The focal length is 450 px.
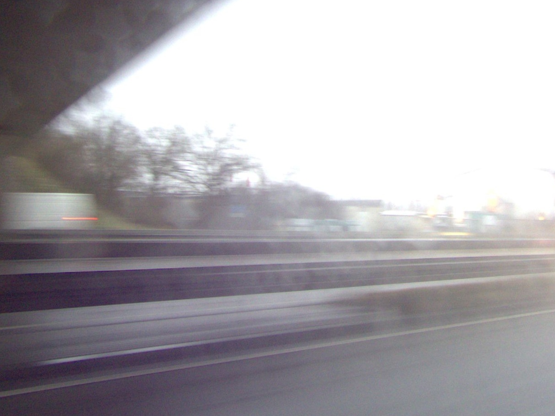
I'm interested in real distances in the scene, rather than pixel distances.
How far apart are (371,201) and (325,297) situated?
136 ft

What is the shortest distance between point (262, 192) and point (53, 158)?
696 inches

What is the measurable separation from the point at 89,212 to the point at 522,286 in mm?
20770

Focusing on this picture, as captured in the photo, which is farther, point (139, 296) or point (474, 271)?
point (474, 271)

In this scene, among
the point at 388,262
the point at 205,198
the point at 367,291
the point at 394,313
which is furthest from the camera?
the point at 205,198

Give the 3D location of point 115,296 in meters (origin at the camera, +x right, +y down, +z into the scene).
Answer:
(-1.94, 1.01, 5.32)

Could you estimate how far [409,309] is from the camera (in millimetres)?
7542

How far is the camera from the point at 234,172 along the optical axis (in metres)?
34.9

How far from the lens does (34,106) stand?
567 inches

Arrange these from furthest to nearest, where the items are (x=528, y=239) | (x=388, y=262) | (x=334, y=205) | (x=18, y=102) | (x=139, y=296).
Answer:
1. (x=334, y=205)
2. (x=18, y=102)
3. (x=528, y=239)
4. (x=388, y=262)
5. (x=139, y=296)

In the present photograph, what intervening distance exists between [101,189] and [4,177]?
813 inches

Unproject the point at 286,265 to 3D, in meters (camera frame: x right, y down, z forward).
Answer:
(0.14, 0.89, 7.18)

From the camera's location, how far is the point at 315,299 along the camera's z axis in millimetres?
8608

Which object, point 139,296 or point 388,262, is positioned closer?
point 139,296

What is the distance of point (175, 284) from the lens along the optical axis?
578cm

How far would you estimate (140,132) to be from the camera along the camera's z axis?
36.4 metres

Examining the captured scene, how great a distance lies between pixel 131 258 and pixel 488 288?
25.2ft

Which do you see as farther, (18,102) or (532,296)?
(18,102)

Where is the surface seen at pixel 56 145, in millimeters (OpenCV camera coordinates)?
(-17935, -4843, 36247)

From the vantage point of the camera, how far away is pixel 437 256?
30.6ft

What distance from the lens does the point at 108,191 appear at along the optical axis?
37.3 m

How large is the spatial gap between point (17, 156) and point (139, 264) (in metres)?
13.9

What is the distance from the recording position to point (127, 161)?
3708 cm
